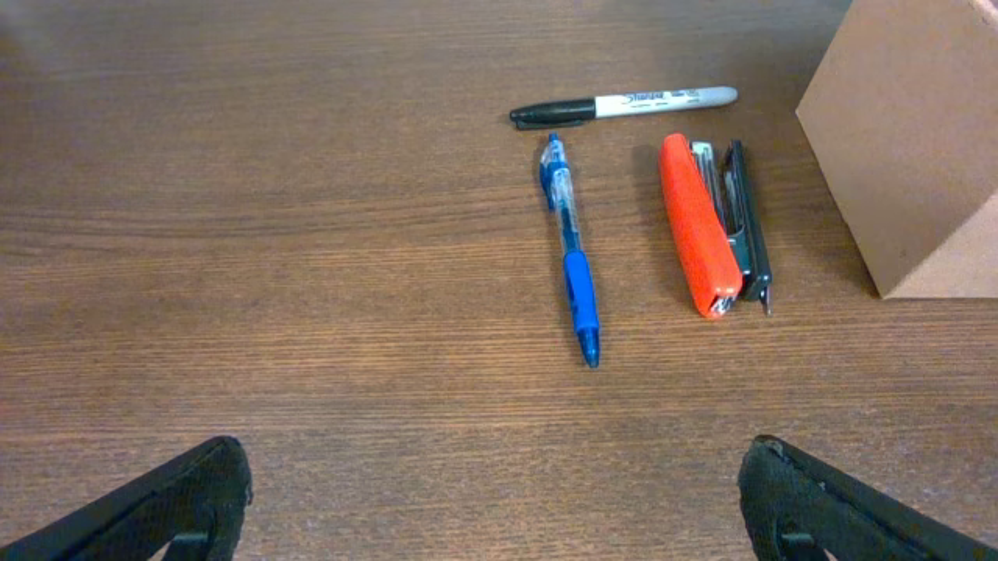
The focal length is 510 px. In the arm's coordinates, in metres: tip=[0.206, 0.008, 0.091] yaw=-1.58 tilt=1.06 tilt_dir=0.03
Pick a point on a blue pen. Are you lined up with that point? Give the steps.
Blue pen: at (555, 176)
Spot straight below the gripper: (515, 541)
Error right in the image ≈ 0.023 m
Error up in the image ≈ 0.174 m
Image right, in the arm's axes = (cos(yaw), sin(yaw)) = (cos(-1.58), sin(-1.58)) = (-0.009, -1.000)
Image up, in the arm's axes = (-sin(yaw), cos(yaw)) = (1.000, -0.009)
Move = error right * image right + error up * image up = 0.023 * (-0.009, -1.000) + 0.174 * (1.000, -0.009) = (0.174, -0.025) m
Target = tip + move = (0.206, 0.008) + (0.174, -0.025) = (0.380, -0.017) m
Length of the move = sqrt(0.174^2 + (-0.025)^2) = 0.176 m
Lined up (within 0.02 m)? 0.176 >= 0.02, so no
